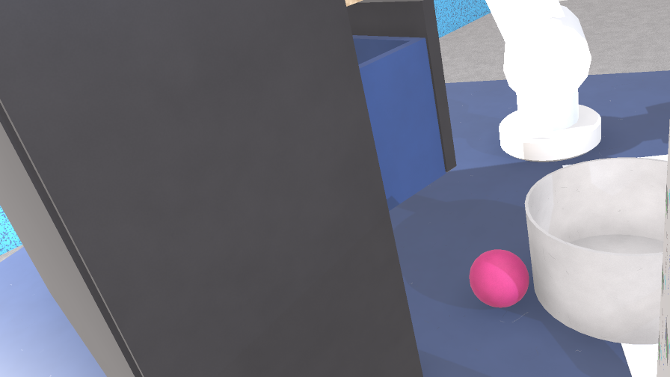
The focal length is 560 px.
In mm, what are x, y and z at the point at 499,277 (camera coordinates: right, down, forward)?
(155, 83, 528)

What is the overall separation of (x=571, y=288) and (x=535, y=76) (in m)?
0.356

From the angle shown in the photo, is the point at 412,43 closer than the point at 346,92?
No

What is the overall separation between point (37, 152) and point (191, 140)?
7.3 cm

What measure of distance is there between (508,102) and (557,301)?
1.894 feet

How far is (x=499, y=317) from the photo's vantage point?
0.548m

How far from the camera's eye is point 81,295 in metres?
0.339

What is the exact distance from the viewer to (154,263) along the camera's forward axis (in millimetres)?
298

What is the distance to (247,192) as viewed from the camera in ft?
1.063

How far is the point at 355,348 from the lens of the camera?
414 mm

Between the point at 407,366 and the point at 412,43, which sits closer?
the point at 412,43

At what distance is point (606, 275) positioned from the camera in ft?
1.506

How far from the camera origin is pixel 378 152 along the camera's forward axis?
0.414m

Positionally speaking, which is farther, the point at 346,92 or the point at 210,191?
the point at 346,92

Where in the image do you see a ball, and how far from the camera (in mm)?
[499,278], 528 mm

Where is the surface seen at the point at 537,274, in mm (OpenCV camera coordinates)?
(193, 82, 536)

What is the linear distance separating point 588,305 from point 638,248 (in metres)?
0.143

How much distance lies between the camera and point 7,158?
12.03 inches
